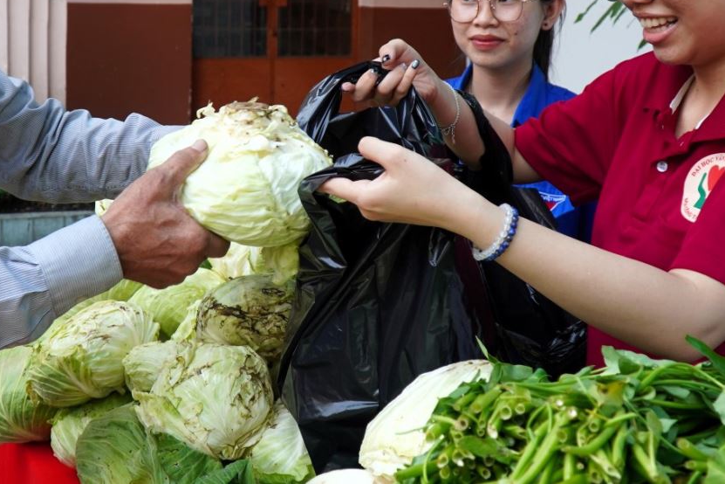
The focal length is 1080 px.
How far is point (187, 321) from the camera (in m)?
2.52
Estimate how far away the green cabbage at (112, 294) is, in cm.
292.4
